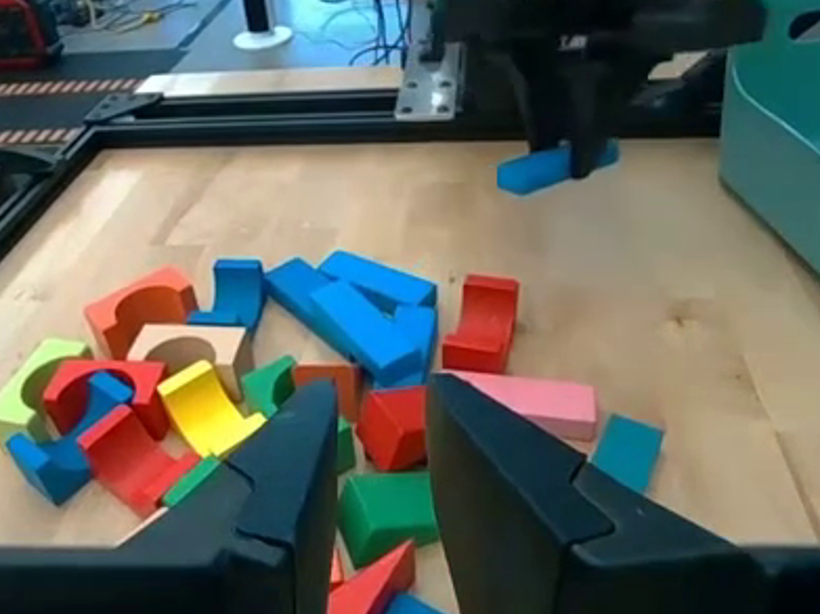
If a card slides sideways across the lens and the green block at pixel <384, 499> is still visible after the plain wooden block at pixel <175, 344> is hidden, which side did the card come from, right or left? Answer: left
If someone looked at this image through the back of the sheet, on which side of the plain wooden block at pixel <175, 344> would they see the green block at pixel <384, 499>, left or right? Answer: left
